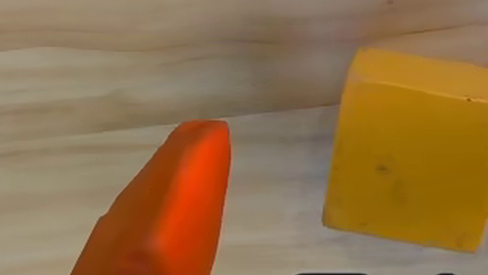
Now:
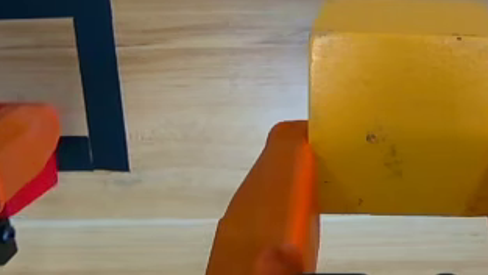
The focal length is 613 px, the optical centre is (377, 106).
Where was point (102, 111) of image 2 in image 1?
out of view
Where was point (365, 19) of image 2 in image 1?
moved
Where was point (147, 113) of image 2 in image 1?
out of view
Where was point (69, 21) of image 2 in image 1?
out of view
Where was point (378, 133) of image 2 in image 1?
moved
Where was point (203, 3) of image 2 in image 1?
out of view
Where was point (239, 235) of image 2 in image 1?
on the gripper
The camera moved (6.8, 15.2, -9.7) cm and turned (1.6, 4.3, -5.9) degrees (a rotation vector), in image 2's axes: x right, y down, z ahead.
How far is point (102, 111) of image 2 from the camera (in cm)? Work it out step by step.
Same point in image 1: out of view, so can't triangulate
Depth by eye: about 31.8 cm
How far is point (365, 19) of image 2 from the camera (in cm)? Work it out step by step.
Same point in image 1: it moved, so can't triangulate
Depth by eye: about 13.0 cm
